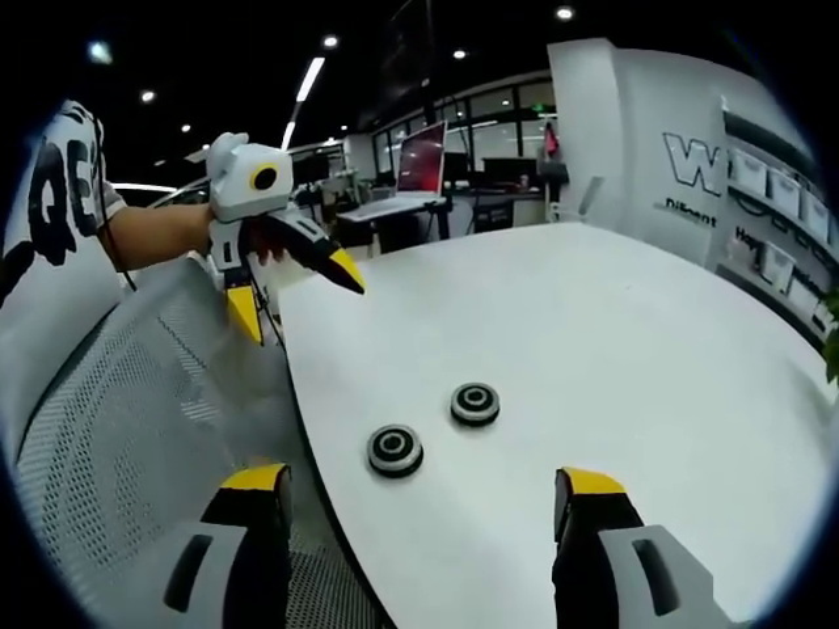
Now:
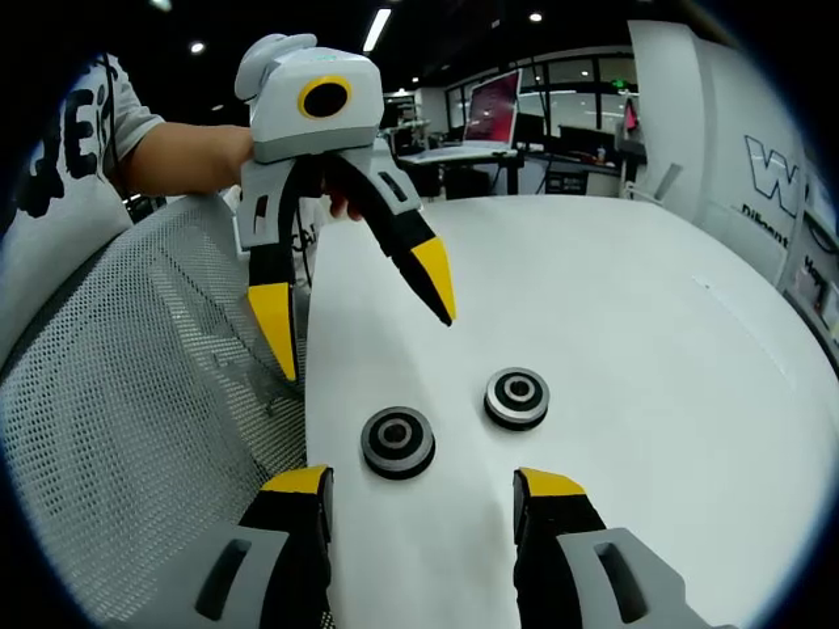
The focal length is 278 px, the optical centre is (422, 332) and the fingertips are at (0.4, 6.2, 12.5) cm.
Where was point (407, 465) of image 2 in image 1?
[404, 465]
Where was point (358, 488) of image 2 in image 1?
[369, 489]
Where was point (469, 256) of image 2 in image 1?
[414, 300]
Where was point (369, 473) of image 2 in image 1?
[374, 475]
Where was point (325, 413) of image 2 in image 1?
[327, 439]
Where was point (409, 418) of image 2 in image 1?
[401, 431]
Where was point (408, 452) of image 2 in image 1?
[404, 455]
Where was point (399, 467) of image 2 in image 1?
[398, 466]
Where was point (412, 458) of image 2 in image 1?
[407, 459]
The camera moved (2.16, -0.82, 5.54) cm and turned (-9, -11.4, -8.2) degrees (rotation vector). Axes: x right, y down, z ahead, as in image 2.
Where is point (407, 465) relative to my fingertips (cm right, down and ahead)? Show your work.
Same point in image 1: (404, 465)
Lens distortion: small
Without the rotation = (404, 465) rotated by (9, 11.4, 8.2) degrees = (444, 415)
Disparity in y = 415 - 465 = -50 px
Pixels from centre = 415 - 332 = 83 px
Depth = (focal length * move down - pixels from centre * move ahead) / disparity = (278 * (-0.82) - 83 * 5.54) / (-50) = (-227.96 - 459.82) / (-50) = -687.78 / (-50) = 13.8 cm
Right of the camera ~ -0.9 cm
Down from the camera ~ 7.2 cm
Offset = (right, down, depth) - fingertips = (-0.9, 7.2, 13.8) - (0.4, 6.2, 12.5) = (-1.3, 1.0, 1.3) cm
Between the fingers? maybe
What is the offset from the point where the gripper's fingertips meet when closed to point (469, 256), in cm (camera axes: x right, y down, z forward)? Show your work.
Same point in image 1: (414, 300)
Lens distortion: too large to triangulate
Depth by eye ~ 33.5 cm
Right of the camera ~ 5.9 cm
Down from the camera ~ -9.5 cm
Offset = (right, down, depth) - fingertips = (5.9, -9.5, 33.5) - (0.4, 6.2, 12.5) = (5.5, -15.7, 21.0) cm
Between the fingers? no
